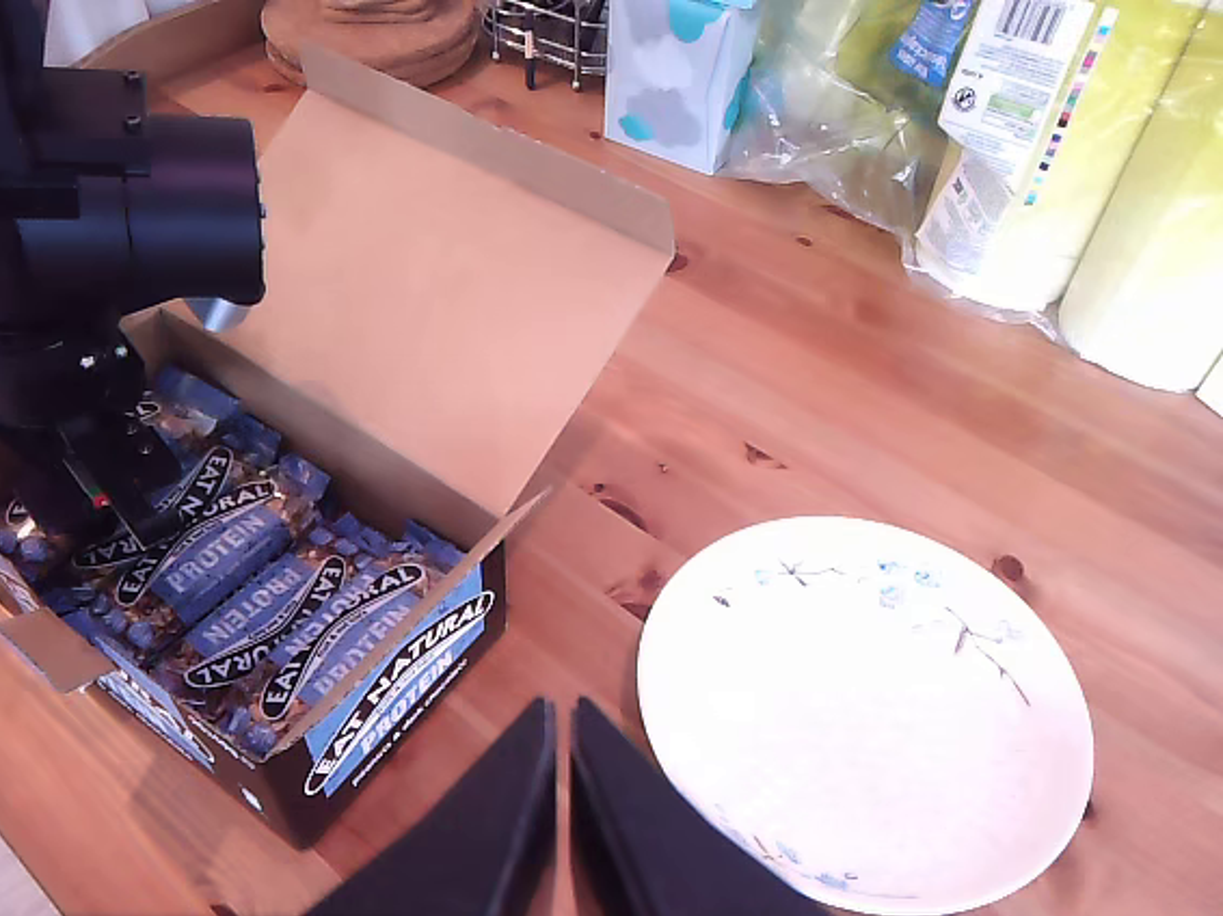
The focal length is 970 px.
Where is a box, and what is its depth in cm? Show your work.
Location: (677, 52)
Opposite edges: (607, 77), (743, 90)
Span in the image = sqrt((743 - 607)**2 + (90 - 77)**2) = 137 px
Physical span ~ 10.4 cm
Distance = focal length * physical span / span in the image = 970 * 10.4 / 137 = 73.6 cm
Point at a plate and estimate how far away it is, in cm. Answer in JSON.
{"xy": [865, 711], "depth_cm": 45.2}
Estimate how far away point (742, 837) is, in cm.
40.6
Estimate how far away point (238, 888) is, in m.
0.409
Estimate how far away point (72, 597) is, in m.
0.454
